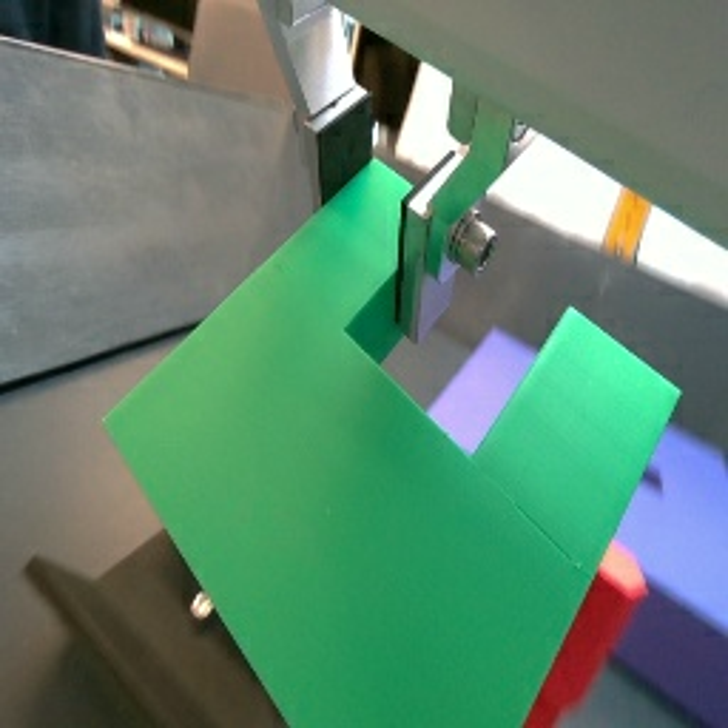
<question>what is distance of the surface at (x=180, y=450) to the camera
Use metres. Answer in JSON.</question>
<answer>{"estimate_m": 0.107}</answer>
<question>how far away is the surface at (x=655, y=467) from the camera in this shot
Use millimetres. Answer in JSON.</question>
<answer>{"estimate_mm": 362}</answer>
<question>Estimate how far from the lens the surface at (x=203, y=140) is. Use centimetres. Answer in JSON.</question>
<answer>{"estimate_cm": 49.9}</answer>
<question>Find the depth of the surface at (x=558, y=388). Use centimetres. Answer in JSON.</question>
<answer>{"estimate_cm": 10.8}</answer>
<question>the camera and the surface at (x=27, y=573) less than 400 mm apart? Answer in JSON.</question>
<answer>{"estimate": true}</answer>
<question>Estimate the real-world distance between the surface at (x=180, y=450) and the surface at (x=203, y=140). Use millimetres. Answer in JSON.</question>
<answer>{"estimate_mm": 462}</answer>
